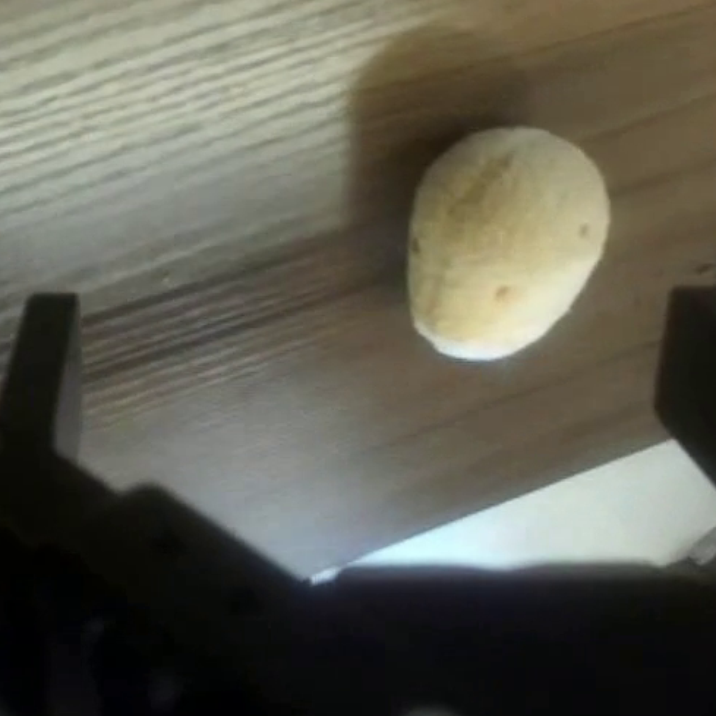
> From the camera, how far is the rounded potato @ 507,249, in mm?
207 mm
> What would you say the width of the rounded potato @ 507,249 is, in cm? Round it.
4 cm
